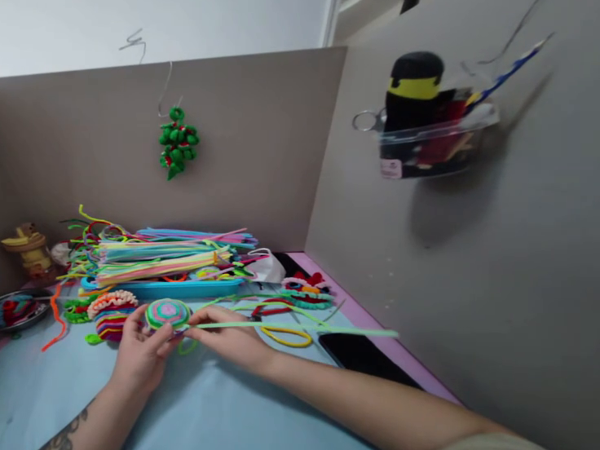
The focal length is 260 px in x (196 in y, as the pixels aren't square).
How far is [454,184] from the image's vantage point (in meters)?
0.419

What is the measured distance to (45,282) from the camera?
0.447 m

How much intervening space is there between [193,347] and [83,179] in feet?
1.935

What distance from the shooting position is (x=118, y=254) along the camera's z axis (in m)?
0.446

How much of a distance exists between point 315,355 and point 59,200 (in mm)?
728

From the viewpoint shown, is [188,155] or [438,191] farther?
[188,155]

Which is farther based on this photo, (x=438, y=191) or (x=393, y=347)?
(x=393, y=347)

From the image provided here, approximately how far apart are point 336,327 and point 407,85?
46.9 cm

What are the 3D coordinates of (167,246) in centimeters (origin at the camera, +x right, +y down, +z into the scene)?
(-28.6, 6.0, 53.0)

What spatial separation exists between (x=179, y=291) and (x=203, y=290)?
54mm

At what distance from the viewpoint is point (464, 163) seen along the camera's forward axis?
38.0cm

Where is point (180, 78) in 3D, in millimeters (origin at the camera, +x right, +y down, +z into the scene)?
(-237, -411, 518)

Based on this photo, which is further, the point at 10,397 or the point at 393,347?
the point at 393,347

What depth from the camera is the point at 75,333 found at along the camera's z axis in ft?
1.113

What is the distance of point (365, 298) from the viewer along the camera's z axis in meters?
0.590

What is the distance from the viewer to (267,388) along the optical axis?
35.1 cm

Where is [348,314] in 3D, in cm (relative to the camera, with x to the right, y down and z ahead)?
(8.7, 23.4, 57.7)

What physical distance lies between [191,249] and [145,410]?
1.298 feet

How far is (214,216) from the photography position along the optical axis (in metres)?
0.799

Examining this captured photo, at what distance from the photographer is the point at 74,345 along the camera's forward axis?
12.44 inches

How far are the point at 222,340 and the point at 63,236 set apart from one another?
0.650 m
